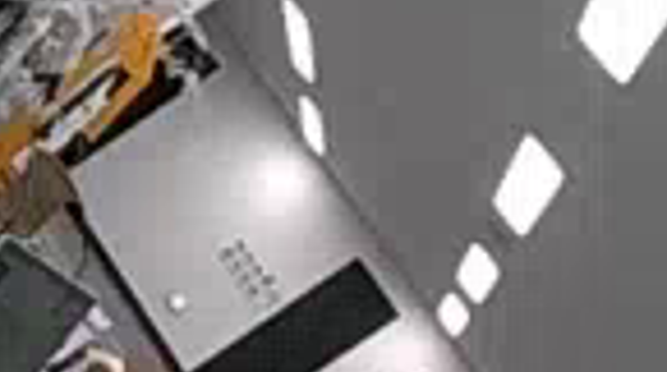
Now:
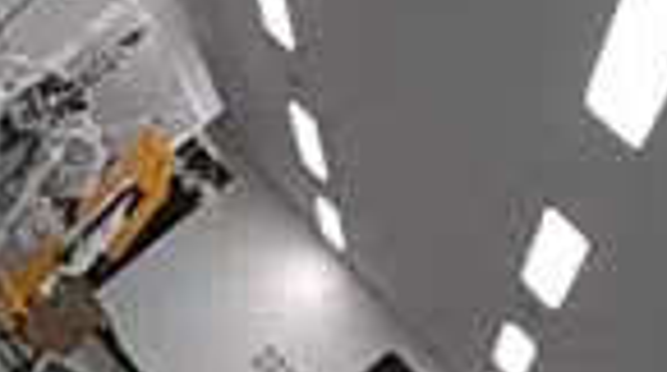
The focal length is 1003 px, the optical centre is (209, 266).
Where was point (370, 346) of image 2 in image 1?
[337, 252]
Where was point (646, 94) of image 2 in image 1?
[639, 29]
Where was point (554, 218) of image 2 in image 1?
[532, 145]
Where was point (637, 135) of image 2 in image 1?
[624, 70]
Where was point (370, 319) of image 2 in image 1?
[339, 224]
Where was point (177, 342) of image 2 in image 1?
[146, 229]
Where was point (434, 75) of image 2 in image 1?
out of view
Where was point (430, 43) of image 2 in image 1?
out of view
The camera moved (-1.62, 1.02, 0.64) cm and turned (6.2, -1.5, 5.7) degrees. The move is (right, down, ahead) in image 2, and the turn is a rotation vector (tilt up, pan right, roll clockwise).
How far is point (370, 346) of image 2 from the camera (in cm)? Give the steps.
In image 1: (337, 252)
Lens distortion: small
Without the rotation = (337, 252) rotated by (-6.2, 1.5, -5.7) degrees = (368, 347)
Parallax in x = 368 − 370 = -2 px, too small to triangulate
Estimated depth ≈ 850.2 cm
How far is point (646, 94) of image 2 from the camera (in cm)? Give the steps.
In image 1: (639, 29)
Lens distortion: small
Without the rotation = (639, 29) rotated by (-6.2, 1.5, -5.7) degrees = (640, 97)
Parallax in x = 640 − 646 = -6 px, too small to triangulate
Estimated depth ≈ 328.0 cm
